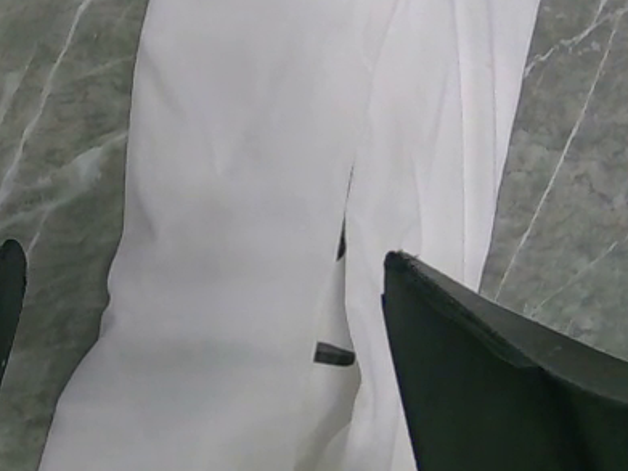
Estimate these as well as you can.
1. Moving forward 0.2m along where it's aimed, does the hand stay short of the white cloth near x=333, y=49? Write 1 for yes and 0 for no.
0
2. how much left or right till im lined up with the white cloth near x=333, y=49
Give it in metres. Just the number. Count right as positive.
0.056
